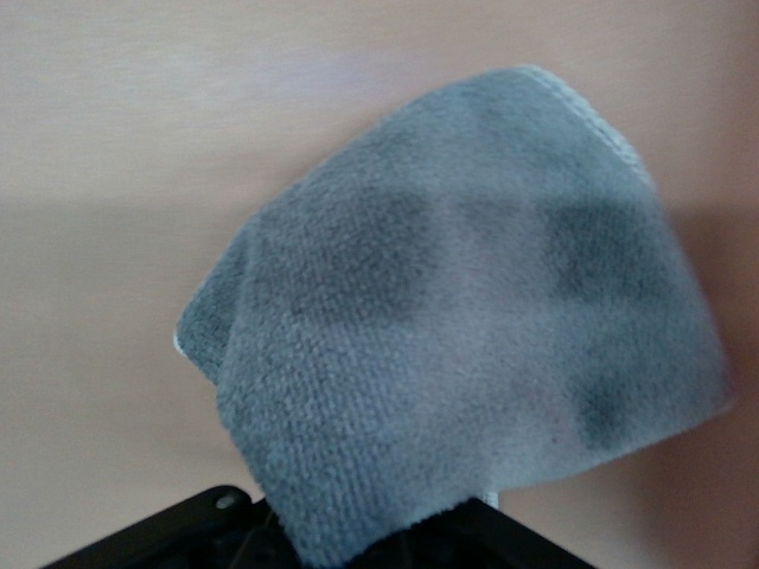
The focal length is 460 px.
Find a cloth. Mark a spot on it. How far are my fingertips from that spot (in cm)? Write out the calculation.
Where the fingertips would meet: at (352, 453), depth ≈ 16.4 cm
Cloth: at (474, 355), depth ≈ 11.9 cm
Ahead = object depth − fingertip depth = 11.9 − 16.4 = -4.5 cm
Right of the fingertips ≈ 3.5 cm
Down from the fingertips ≈ -4.2 cm
Straight-line distance = √(ahead² + right² + down²) = √((-4.5)² + 3.5² + (-4.2)²) = 7.1 cm
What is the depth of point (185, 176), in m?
0.148
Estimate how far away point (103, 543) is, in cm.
9.6
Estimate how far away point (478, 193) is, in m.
0.134
